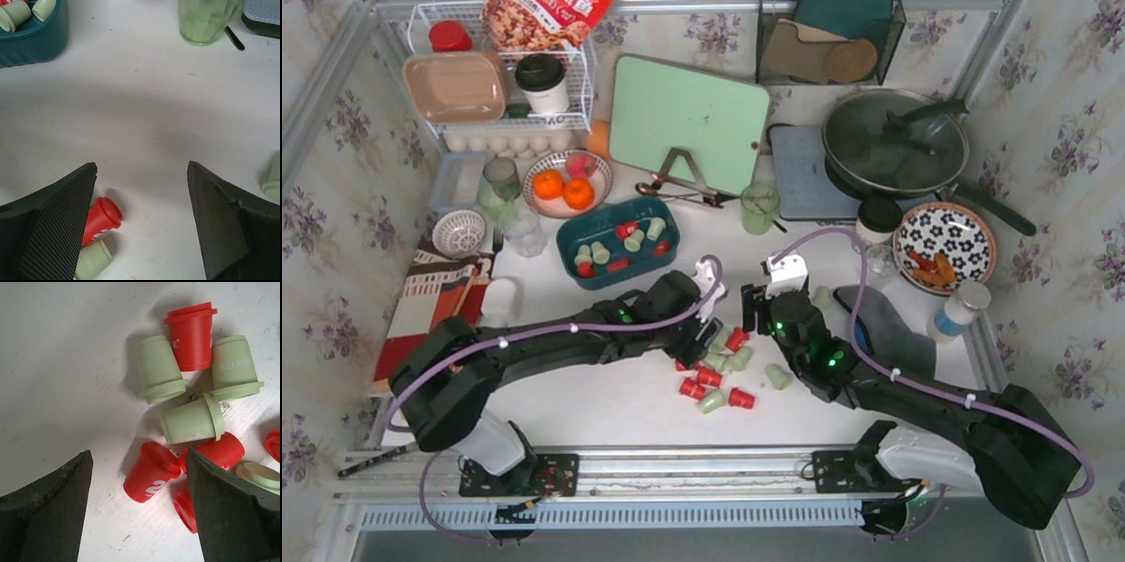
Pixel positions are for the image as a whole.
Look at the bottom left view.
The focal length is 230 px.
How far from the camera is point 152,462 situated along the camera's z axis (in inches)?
6.53

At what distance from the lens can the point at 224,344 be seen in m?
0.164

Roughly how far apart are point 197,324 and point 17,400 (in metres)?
0.149

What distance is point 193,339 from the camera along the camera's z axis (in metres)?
0.156

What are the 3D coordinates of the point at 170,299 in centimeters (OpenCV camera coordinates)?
(2.3, -9.5, 17.7)

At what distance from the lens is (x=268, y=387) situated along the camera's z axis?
19.4 centimetres

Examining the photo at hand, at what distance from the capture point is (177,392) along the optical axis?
158 mm

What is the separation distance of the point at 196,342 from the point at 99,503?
0.152 meters

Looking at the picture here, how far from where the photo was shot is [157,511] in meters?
0.206

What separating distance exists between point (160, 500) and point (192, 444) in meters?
0.057

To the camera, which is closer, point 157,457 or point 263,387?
point 157,457

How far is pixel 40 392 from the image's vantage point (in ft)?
0.597

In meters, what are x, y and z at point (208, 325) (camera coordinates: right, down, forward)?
(0.046, -0.064, 0.155)

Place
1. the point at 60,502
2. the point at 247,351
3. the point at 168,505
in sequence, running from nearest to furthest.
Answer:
the point at 60,502 → the point at 247,351 → the point at 168,505

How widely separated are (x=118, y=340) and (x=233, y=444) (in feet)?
0.392

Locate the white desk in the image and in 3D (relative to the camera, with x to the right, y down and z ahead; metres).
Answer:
(24, 352), at (-0.092, -0.056, 0.176)

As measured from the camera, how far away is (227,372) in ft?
0.532
